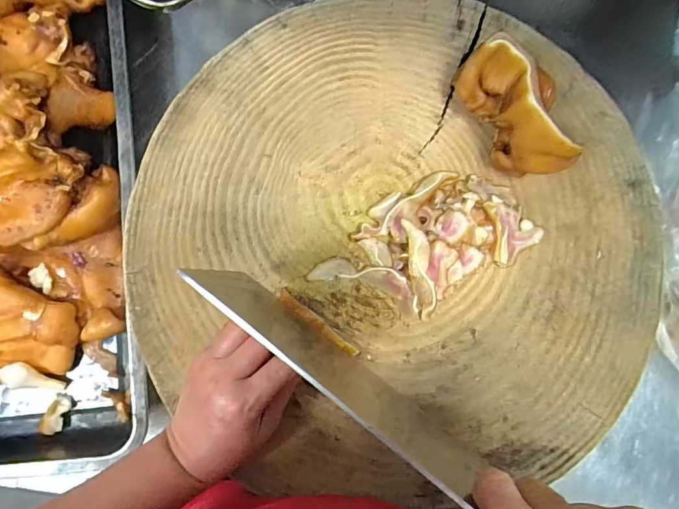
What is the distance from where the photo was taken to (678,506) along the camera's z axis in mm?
441

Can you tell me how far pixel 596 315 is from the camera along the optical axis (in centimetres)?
36.9

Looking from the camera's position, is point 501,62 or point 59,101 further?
point 59,101

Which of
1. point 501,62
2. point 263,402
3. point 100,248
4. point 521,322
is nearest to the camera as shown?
point 263,402

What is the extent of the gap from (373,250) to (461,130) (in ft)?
0.451

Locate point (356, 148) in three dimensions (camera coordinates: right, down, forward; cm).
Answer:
(1.5, -9.4, 37.4)

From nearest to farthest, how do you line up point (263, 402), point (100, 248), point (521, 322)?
point (263, 402) < point (521, 322) < point (100, 248)

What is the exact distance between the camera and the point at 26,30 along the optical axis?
1.285 ft

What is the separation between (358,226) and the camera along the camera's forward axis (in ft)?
1.210

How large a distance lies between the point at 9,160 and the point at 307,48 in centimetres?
27.1

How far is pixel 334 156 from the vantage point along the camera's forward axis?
1.221ft

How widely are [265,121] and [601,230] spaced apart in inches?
12.39

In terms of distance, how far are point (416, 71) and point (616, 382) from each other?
32.5 cm

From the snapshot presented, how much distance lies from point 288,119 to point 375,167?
8.7 cm

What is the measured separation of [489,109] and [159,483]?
381mm

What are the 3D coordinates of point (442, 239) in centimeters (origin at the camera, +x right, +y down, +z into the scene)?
(8.5, -1.2, 34.5)

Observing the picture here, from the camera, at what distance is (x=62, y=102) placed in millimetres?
385

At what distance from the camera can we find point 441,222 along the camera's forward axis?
35.0cm

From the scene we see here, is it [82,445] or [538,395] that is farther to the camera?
[82,445]

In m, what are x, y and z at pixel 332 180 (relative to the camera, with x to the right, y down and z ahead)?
(-0.006, -0.065, 0.371)

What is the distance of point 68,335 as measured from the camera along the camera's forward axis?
41.1cm

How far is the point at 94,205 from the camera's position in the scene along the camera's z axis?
1.229 feet

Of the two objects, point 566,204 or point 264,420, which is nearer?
point 264,420
